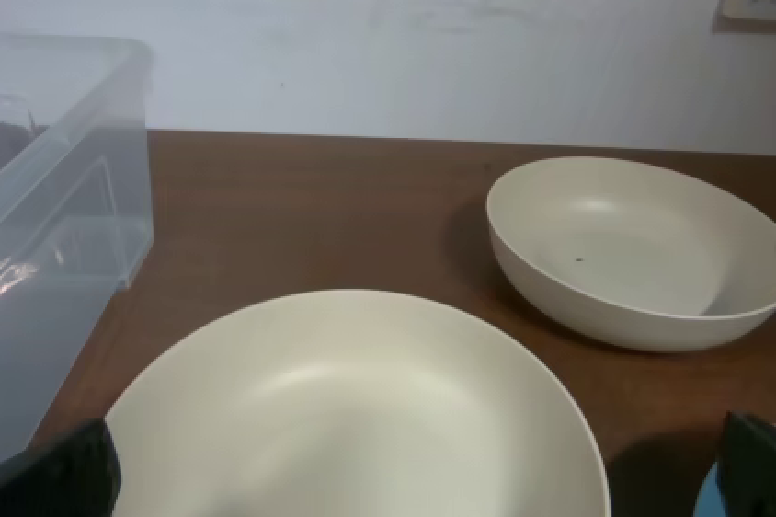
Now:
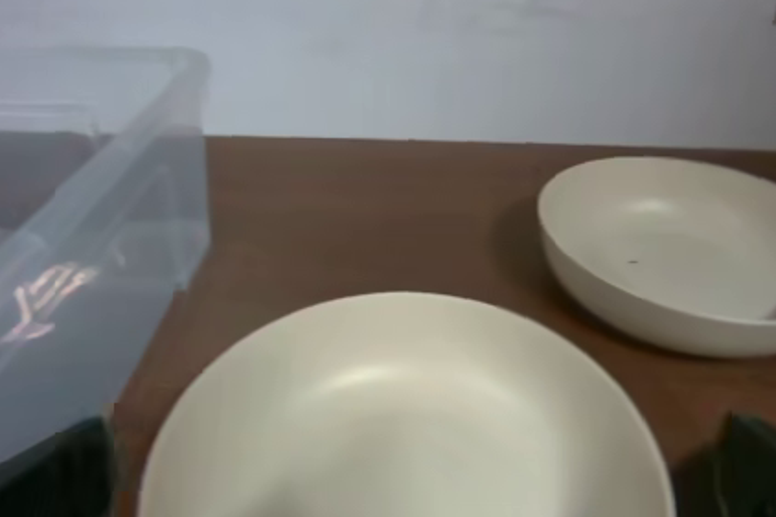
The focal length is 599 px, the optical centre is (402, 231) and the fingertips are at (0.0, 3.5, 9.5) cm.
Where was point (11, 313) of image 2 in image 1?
out of view
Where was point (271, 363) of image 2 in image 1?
[211, 363]
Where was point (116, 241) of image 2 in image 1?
[54, 237]
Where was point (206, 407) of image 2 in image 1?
[145, 410]
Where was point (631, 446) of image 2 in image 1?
[573, 441]
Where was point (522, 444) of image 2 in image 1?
[467, 442]
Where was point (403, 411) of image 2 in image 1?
[349, 410]
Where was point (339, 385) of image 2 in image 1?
[282, 385]
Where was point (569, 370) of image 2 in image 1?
[513, 367]
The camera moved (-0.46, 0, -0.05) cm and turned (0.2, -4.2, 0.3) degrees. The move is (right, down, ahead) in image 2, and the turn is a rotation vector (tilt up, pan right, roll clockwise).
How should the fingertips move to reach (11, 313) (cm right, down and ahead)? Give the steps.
Same point in image 1: out of view, so can't triangulate
Depth ~ 20.7 cm
Right of the camera ~ -13.7 cm
Down from the camera ~ 2.9 cm
Offset = (right, down, depth) - fingertips = (-13.7, 2.9, 20.7) - (0.0, 3.5, 9.5) = (-13.7, -0.6, 11.2) cm
Between the fingers? no
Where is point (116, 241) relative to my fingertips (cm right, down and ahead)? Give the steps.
Same point in image 1: (54, 237)
Lens distortion: small
Without the rotation = (54, 237) rotated by (-0.2, 4.2, -0.3) degrees = (110, 240)
Shift in x = 110 - 116 = -6 px, too small to triangulate
Depth ~ 30.2 cm
Right of the camera = (x - centre x) * depth / focal length = (116 - 402) * 30.2 / 599 = -14.4 cm
Down from the camera = (y - centre y) * depth / focal length = (241 - 231) * 30.2 / 599 = 0.5 cm
Offset = (right, down, depth) - fingertips = (-14.4, 0.5, 30.2) - (0.0, 3.5, 9.5) = (-14.4, -3.0, 20.7) cm
Between the fingers? no
